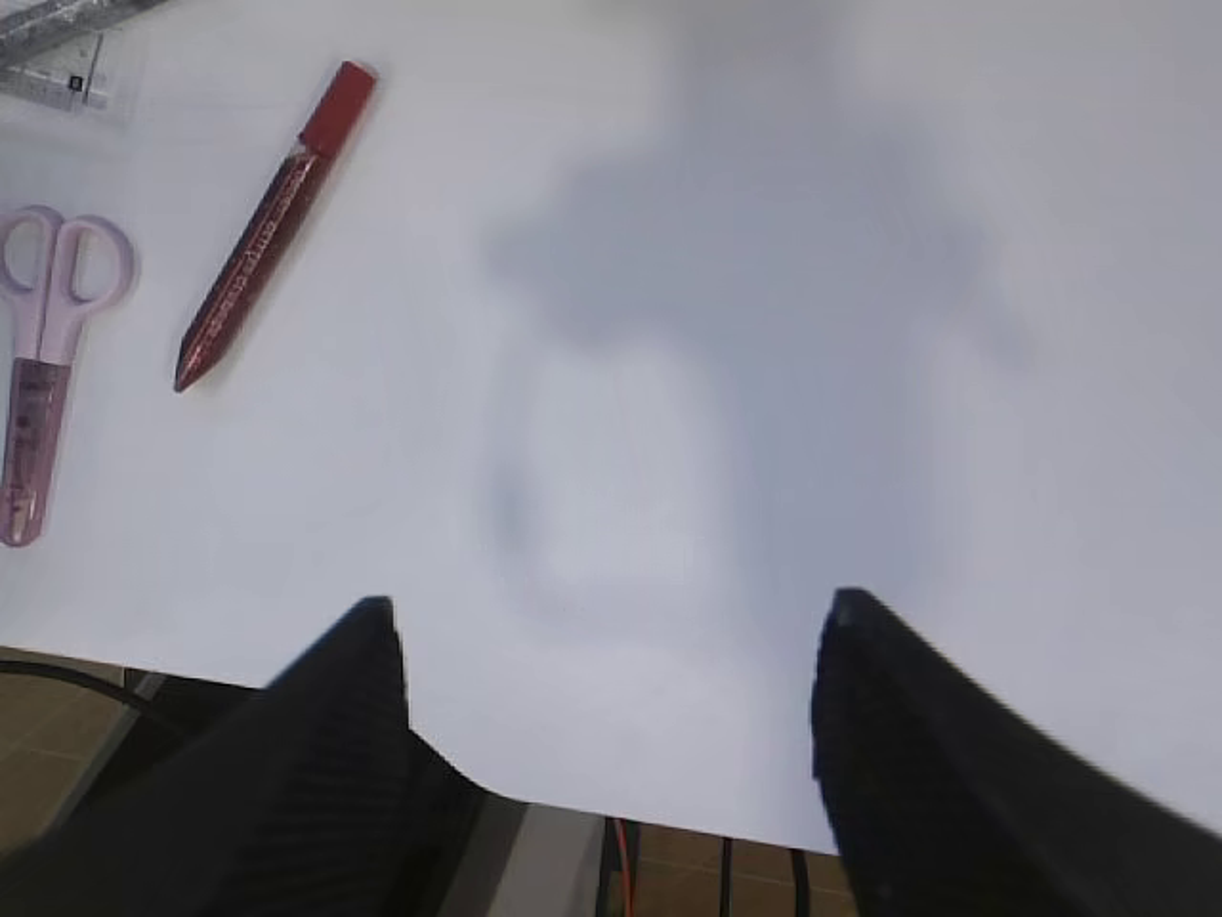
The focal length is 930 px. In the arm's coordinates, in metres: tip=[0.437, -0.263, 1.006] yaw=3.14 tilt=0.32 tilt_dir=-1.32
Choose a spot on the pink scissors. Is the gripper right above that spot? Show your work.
Pink scissors: at (48, 365)
Where the gripper would land: (645, 426)
Error right in the picture ≈ -0.215 m
Error up in the picture ≈ 0.021 m
Picture right, in the arm's axes = (cos(yaw), sin(yaw)) = (cos(3.14), sin(3.14)) = (-1.000, 0.002)
Picture up, in the arm's axes = (-sin(yaw), cos(yaw)) = (-0.002, -1.000)
Move = error right × picture right + error up × picture up = -0.215 × (-1.000, 0.002) + 0.021 × (-0.002, -1.000) = (0.215, -0.021) m
Goal = tip + move = (0.437, -0.263) + (0.215, -0.021) = (0.652, -0.284) m
Length of the move = √(0.215² + (-0.021)²) = 0.216 m
Lined up (within 0.02 m)? 0.216 ≥ 0.02, so no
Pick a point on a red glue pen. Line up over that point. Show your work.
Red glue pen: at (268, 230)
Where the gripper would land: (645, 426)
Error right in the picture ≈ -0.131 m
Error up in the picture ≈ 0.068 m
Picture right, in the arm's axes = (cos(yaw), sin(yaw)) = (cos(3.14), sin(3.14)) = (-1.000, 0.002)
Picture up, in the arm's axes = (-sin(yaw), cos(yaw)) = (-0.002, -1.000)
Move = error right × picture right + error up × picture up = -0.131 × (-1.000, 0.002) + 0.068 × (-0.002, -1.000) = (0.131, -0.068) m
Goal = tip + move = (0.437, -0.263) + (0.131, -0.068) = (0.568, -0.331) m
Length of the move = √(0.131² + (-0.068)²) = 0.148 m
Lined up before moving (within 0.02 m)? 0.148 ≥ 0.02, so no
